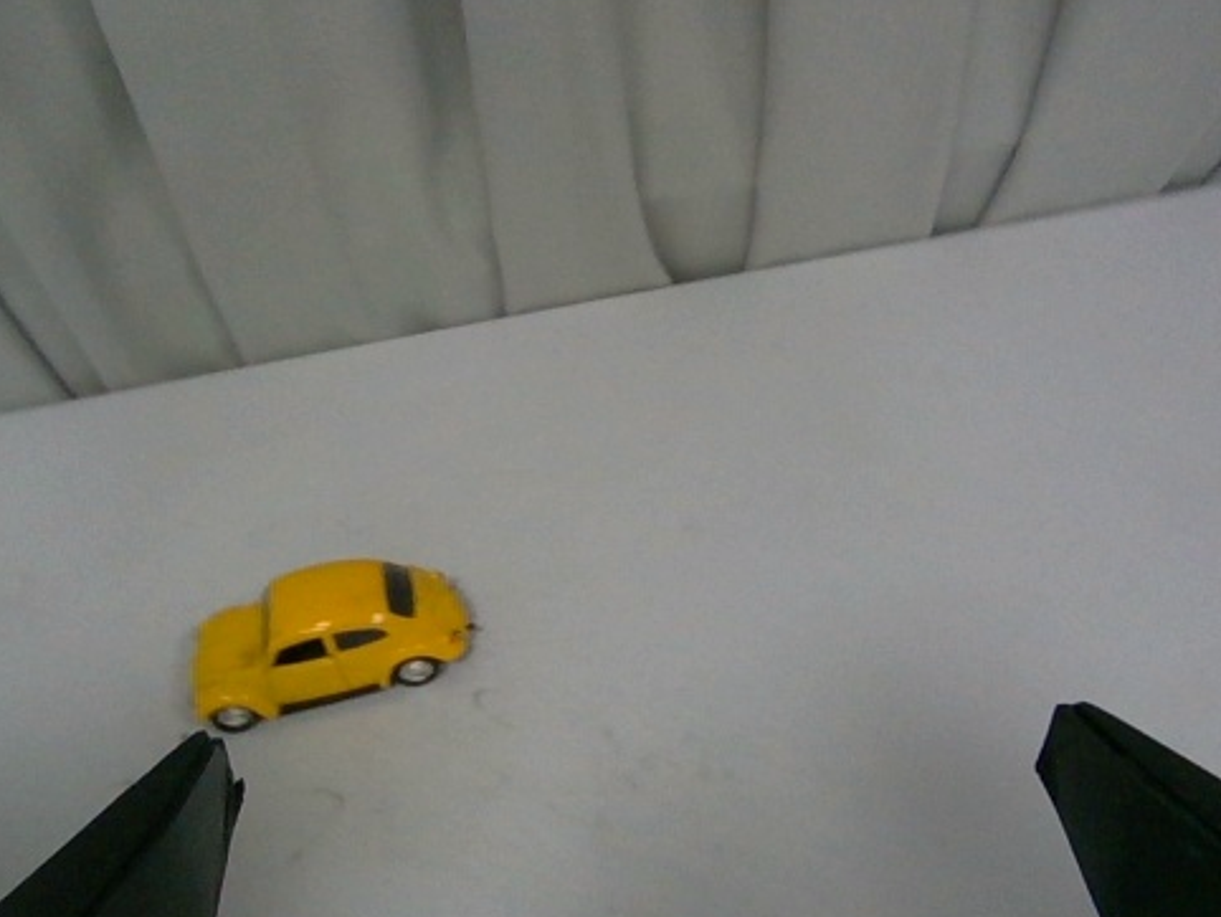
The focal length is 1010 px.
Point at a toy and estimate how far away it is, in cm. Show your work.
Position in the image: (340, 629)
Opposite edges: (193, 670), (462, 600)
Apparent span = √((462 − 193)² + (670 − 600)²) = 278 px
Actual span ≈ 10.3 cm
Distance = focal length × actual span ÷ apparent span = 1010 × 10.3 ÷ 278 = 37.4 cm
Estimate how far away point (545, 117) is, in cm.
43.2
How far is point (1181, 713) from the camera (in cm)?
34.8
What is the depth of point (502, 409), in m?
0.519
